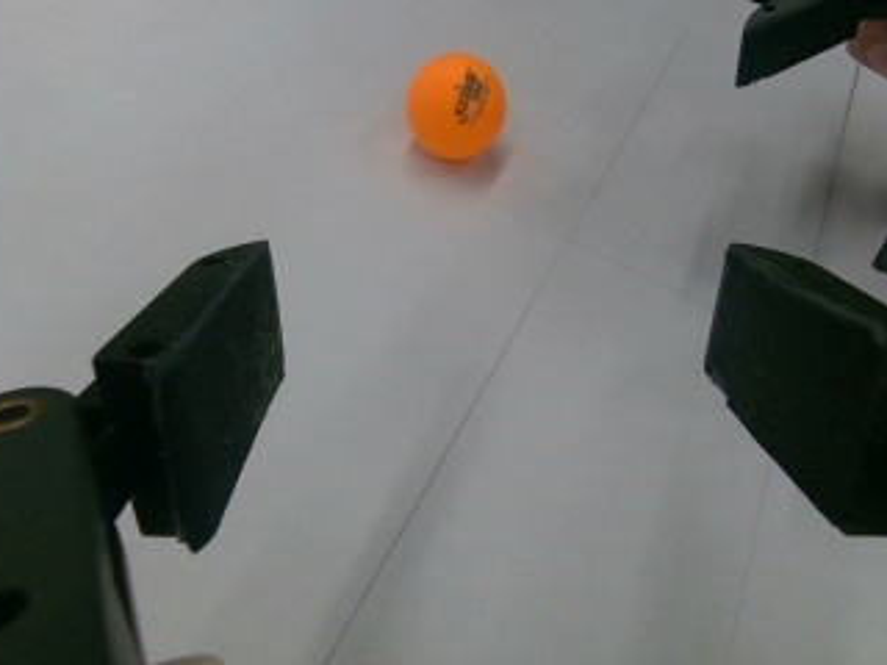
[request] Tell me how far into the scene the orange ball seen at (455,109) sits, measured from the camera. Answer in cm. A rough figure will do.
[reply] 22 centimetres.
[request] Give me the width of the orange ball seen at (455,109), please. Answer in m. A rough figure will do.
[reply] 0.04 metres.
